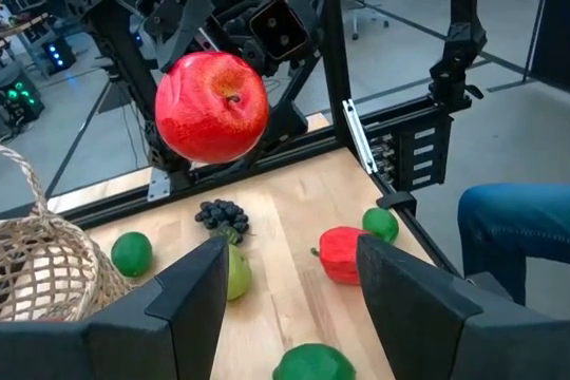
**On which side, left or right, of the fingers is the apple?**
left

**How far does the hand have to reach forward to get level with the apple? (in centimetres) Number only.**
12.8

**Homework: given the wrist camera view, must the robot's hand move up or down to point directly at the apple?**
up

